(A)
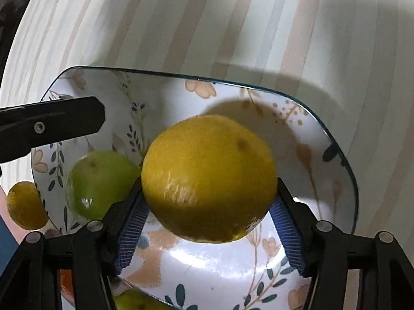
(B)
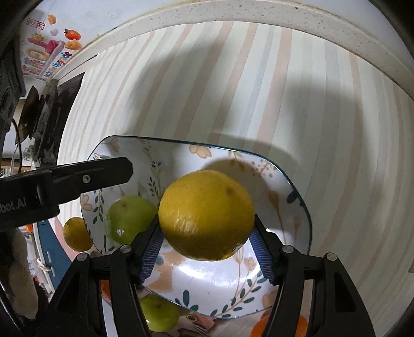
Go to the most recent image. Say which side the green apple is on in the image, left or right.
Left
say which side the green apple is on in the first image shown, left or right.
Left
